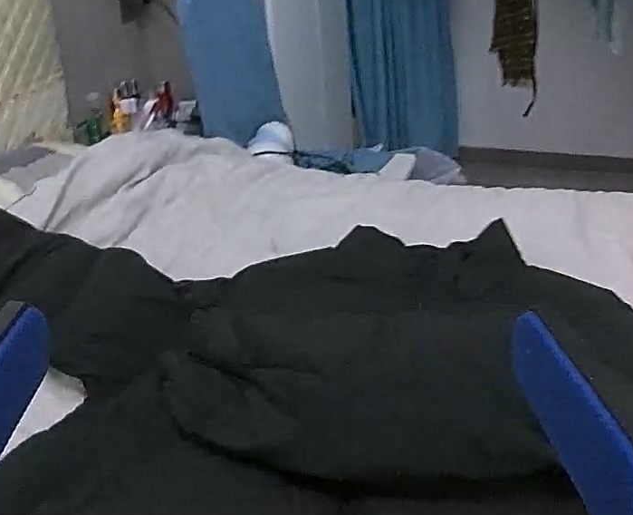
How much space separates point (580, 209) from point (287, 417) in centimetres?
61.6

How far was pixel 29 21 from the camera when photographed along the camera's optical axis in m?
1.107

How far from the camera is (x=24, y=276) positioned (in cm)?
63.9

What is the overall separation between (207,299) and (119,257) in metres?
0.119

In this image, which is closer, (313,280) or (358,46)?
(313,280)

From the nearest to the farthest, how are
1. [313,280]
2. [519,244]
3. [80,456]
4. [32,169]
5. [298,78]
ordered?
[80,456], [313,280], [519,244], [32,169], [298,78]

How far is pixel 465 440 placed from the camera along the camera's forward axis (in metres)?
0.375

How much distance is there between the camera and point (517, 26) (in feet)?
4.232

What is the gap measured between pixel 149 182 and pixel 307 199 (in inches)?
11.23

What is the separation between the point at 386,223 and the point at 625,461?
0.788 meters

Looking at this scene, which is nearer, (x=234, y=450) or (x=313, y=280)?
(x=234, y=450)

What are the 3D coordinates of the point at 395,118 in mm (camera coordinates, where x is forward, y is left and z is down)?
(2246, -331, -567)

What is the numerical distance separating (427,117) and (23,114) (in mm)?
1592

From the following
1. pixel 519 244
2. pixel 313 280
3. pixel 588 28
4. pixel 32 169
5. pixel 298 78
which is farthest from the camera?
pixel 588 28

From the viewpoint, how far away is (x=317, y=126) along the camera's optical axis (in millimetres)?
1906

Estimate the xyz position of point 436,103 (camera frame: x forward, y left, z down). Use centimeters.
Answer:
(219.0, -50.1, -61.4)

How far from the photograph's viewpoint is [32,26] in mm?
1121

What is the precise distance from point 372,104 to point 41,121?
140.4 centimetres

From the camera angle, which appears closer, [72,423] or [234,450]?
[234,450]

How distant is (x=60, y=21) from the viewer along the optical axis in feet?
4.076

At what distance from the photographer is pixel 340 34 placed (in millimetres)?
2033

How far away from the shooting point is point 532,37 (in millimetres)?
1277

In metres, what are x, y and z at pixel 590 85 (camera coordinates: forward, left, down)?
(2.073, -1.175, -0.668)
